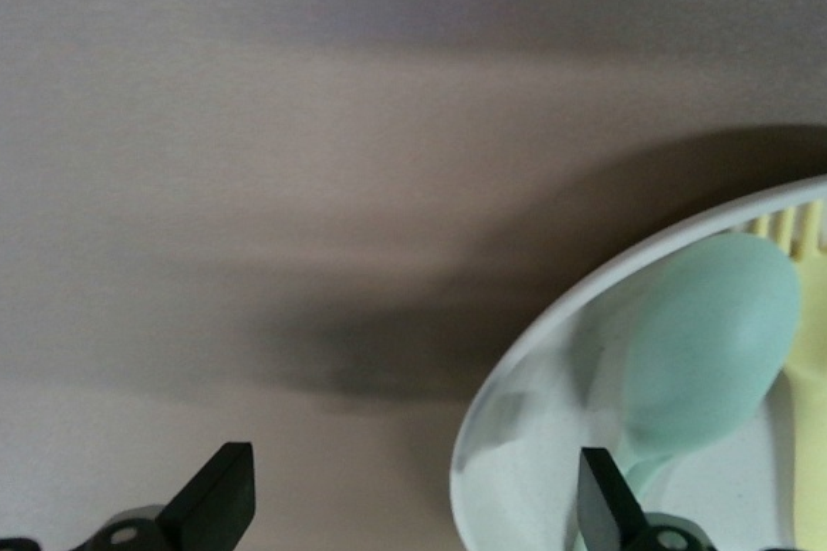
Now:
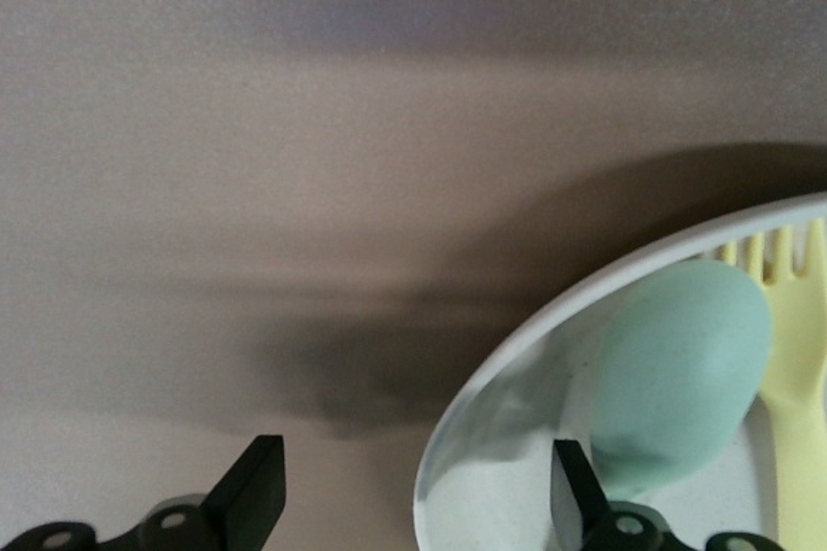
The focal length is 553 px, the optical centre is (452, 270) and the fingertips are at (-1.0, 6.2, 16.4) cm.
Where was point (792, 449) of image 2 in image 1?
[811, 423]
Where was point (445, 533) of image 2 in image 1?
[476, 499]
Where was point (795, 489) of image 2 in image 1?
[812, 462]
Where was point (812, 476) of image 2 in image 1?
out of view
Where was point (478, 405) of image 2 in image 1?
[511, 381]
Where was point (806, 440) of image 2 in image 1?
[825, 415]
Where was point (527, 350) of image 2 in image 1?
[562, 323]
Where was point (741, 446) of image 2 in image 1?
[762, 420]
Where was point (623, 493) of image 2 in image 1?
[650, 461]
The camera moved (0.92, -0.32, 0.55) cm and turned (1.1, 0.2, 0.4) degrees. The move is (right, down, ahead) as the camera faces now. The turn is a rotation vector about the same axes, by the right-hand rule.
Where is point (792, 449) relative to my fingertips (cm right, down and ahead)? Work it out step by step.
Match in image 1: (811, 423)
Lens distortion: small, but there's too little parallax to triangulate reliably
Estimated depth ≈ 14.9 cm
Right of the camera ≈ 9.3 cm
Down from the camera ≈ 4.9 cm
From the fingertips = (right, down, depth) - fingertips = (9.3, 4.9, 14.9) - (-1.0, 6.2, 16.4) = (10.3, -1.3, -1.5) cm
If I closed now, would that point be between the fingertips? no
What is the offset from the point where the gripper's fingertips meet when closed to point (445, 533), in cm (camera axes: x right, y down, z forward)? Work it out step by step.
Match in image 1: (476, 499)
Lens distortion: small
Without the rotation = (476, 499) rotated by (-1.1, -0.2, -0.4) degrees = (476, 511)
Disparity in x = 476 - 445 = 31 px
Pixels from centre = 476 - 452 = 24 px
Depth = (focal length × move right - pixels from centre × move ahead) / disparity = (553 × 0.92 - 24 × 0.55) / 31 = (508.76 - 13.2) / 31 = 495.56 / 31 = 16.0 cm
Right of the camera = (x - centre x) × depth / focal length = (445 - 452) × 16.0 / 553 = -0.2 cm
Down from the camera = (y - centre y) × depth / focal length = (533 - 270) × 16.0 / 553 = 7.6 cm
From the fingertips = (right, down, depth) - fingertips = (-0.2, 7.6, 16.0) - (-1.0, 6.2, 16.4) = (0.8, 1.4, -0.4) cm
If I closed now, would that point be between the fingertips? maybe
